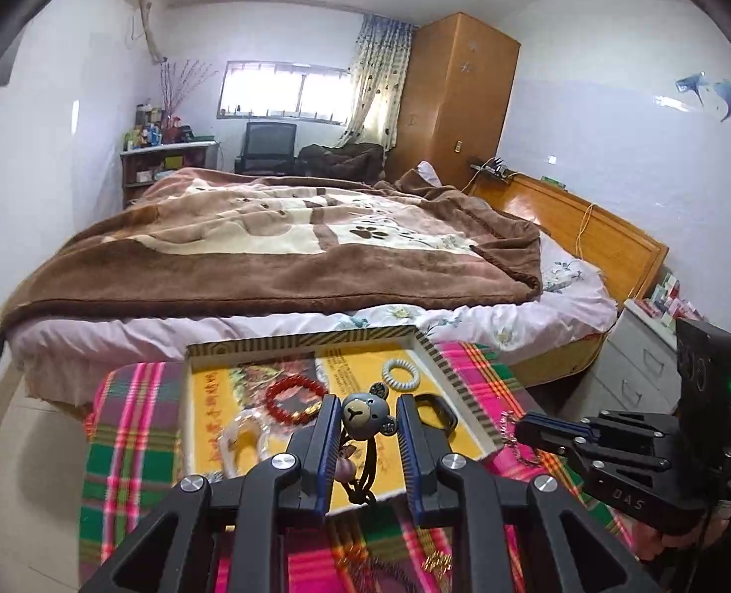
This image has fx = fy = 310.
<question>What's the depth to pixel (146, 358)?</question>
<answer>41.7 cm.</answer>
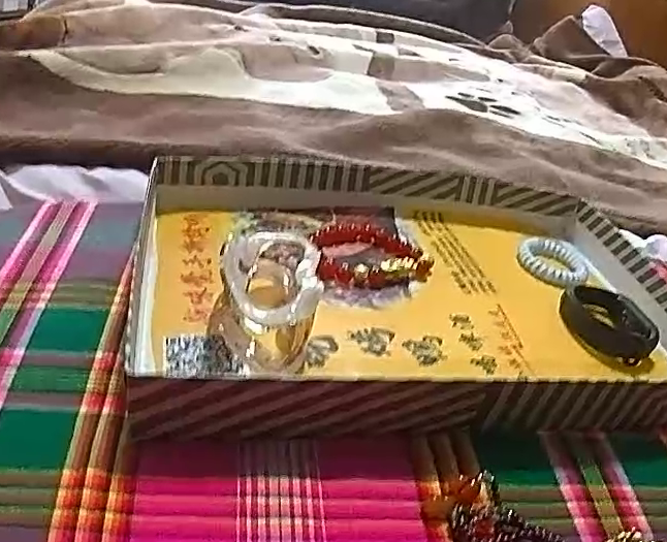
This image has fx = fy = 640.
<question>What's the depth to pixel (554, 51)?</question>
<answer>193.6 cm.</answer>
